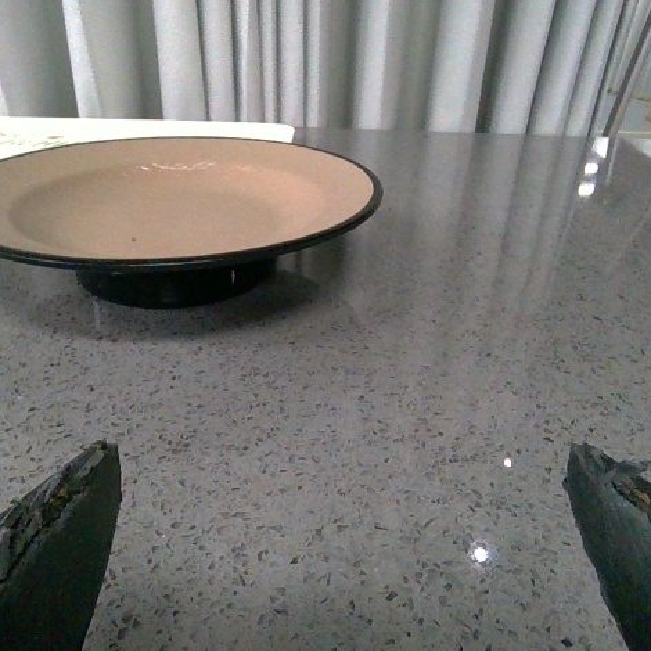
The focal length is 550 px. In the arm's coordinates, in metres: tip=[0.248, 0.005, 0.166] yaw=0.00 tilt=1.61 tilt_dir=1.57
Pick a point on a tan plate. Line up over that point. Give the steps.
Tan plate: at (143, 204)
Going straight down, the gripper lands at: (327, 649)
Offset right in the image ≈ -0.097 m
Offset up in the image ≈ 0.262 m
Image right, in the arm's axes = (cos(yaw), sin(yaw)) = (cos(0.00), sin(0.00)) = (1.000, 0.000)
Image up, in the arm's axes = (-sin(yaw), cos(yaw)) = (0.000, 1.000)
Move = offset right × image right + offset up × image up = -0.097 × (1.000, 0.000) + 0.262 × (0.000, 1.000) = (-0.097, 0.262) m
Goal = tip + move = (0.248, 0.005) + (-0.097, 0.262) = (0.151, 0.267) m
Distance to move = √((-0.097)² + 0.262²) = 0.279 m
Lined up already (within 0.02 m)? 0.279 ≥ 0.02, so no
